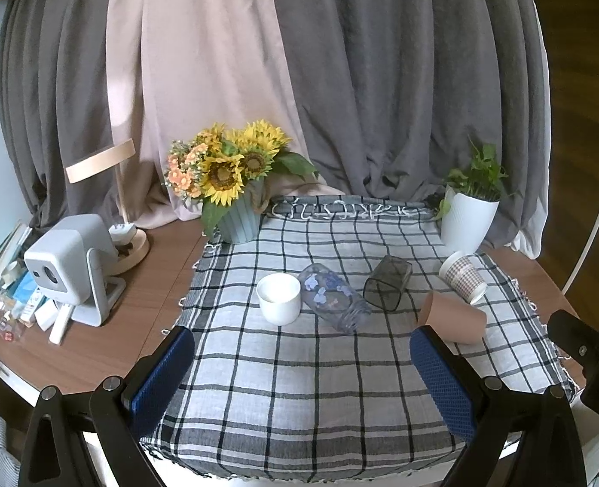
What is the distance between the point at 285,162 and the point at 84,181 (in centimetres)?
67.2

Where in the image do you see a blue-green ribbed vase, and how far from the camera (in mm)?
(236, 218), 571 mm

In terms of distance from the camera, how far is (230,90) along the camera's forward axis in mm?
546

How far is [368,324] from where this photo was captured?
0.410 meters

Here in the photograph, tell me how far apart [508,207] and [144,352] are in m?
0.874

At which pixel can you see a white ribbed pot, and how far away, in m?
[469, 223], 0.512 m

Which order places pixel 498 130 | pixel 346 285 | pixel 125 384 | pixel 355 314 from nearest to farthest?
pixel 125 384
pixel 355 314
pixel 346 285
pixel 498 130

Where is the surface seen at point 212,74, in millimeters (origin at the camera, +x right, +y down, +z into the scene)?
(-205, -403, 510)

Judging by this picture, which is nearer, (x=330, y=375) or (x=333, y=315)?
(x=330, y=375)

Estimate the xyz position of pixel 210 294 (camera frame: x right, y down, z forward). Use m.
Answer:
(-0.168, 0.095, 0.474)

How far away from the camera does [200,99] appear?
53.4cm

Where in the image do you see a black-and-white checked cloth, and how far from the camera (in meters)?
(305, 382), 0.327 meters

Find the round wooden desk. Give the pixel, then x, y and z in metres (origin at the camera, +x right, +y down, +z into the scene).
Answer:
[90, 347], at (-0.392, 0.189, 0.348)

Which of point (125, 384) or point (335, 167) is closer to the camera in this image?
point (125, 384)

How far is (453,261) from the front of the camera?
44.7cm

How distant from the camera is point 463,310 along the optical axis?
34.1 cm

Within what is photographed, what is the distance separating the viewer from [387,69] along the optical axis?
1.656ft

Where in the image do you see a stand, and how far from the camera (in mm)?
[97,287], 377 mm

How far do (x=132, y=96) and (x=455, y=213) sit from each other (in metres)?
0.860

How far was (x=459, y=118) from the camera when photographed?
1.704 ft

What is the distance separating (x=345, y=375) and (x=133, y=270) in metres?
0.525

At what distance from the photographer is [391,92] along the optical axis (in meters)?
0.540
